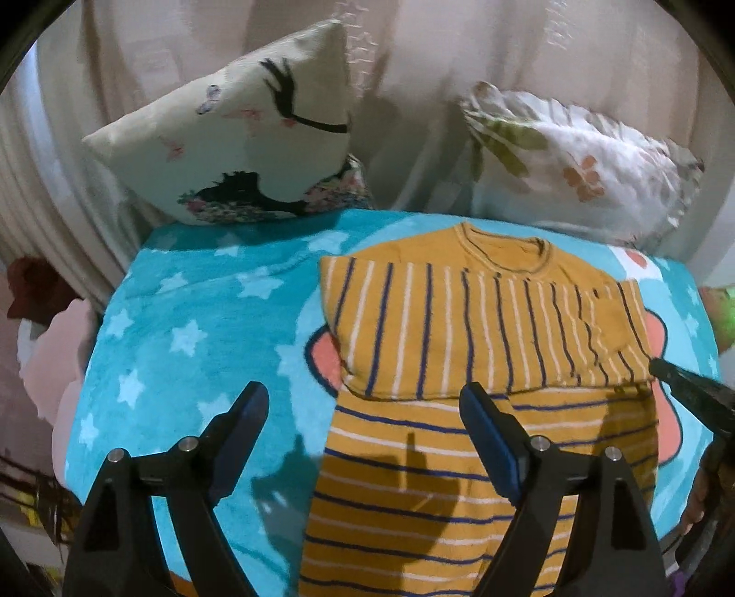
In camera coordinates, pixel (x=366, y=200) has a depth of 41.4 cm.
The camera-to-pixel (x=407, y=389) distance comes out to 23.1 cm.
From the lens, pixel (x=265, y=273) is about 33.7 cm away.
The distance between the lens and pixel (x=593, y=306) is 26.7 cm.
